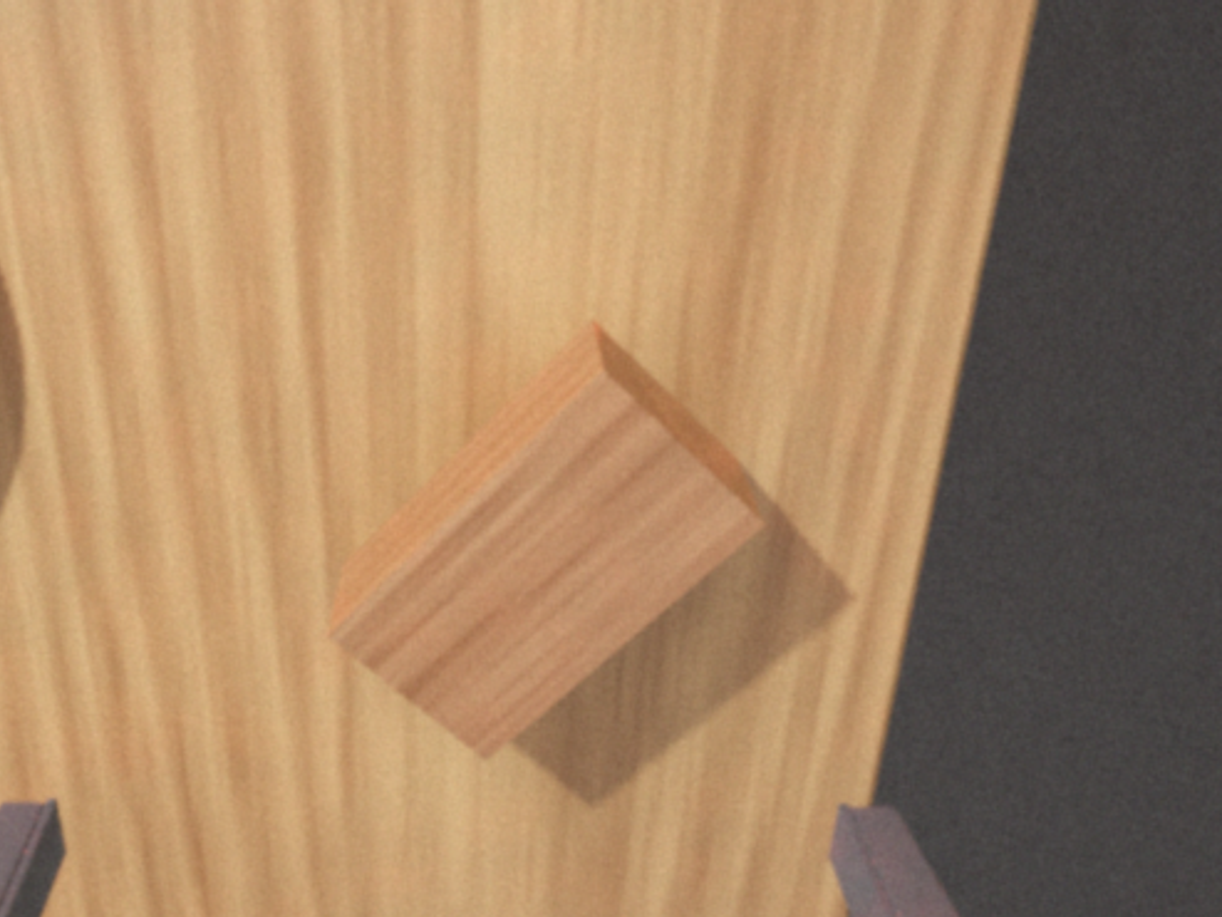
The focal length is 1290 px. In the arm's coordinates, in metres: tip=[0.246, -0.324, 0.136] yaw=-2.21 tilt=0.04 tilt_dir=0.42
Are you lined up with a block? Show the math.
Block: at (544, 546)
Spot straight below the gripper: (476, 355)
Gap right in the picture ≈ 0.016 m
Gap up in the picture ≈ -0.032 m
Picture right, in the arm's axes = (cos(yaw), sin(yaw)) = (cos(-2.21), sin(-2.21)) = (-0.597, -0.803)
Picture up, in the arm's axes = (-sin(yaw), cos(yaw)) = (0.803, -0.597)
Move = gap right * picture right + gap up * picture up = 0.016 * (-0.597, -0.803) + (-0.032) * (0.803, -0.597) = (-0.035, 0.006) m
Target = tip + move = (0.246, -0.324) + (-0.035, 0.006) = (0.211, -0.318) m
Distance to move = sqrt((-0.035)^2 + 0.006^2) = 0.036 m
Lined up (within 0.02 m)? 0.036 >= 0.02, so no
